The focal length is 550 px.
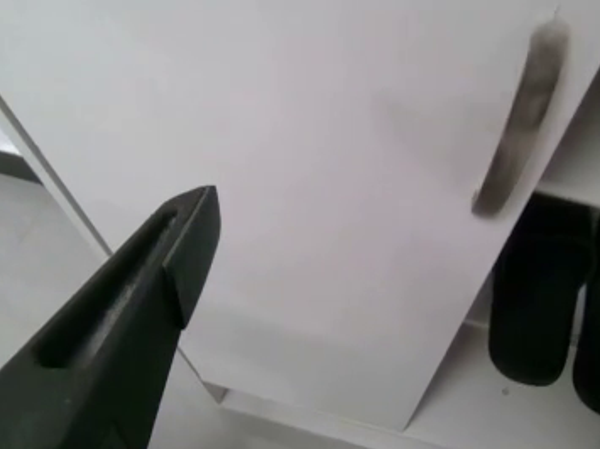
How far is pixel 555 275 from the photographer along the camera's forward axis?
1.581 feet

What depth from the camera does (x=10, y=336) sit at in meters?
0.866

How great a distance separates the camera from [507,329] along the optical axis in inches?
18.98

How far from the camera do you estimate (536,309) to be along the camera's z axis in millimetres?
478

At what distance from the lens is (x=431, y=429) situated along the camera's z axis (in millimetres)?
628

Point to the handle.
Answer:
(518,115)

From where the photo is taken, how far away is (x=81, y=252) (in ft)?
2.941

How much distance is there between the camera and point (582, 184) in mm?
322
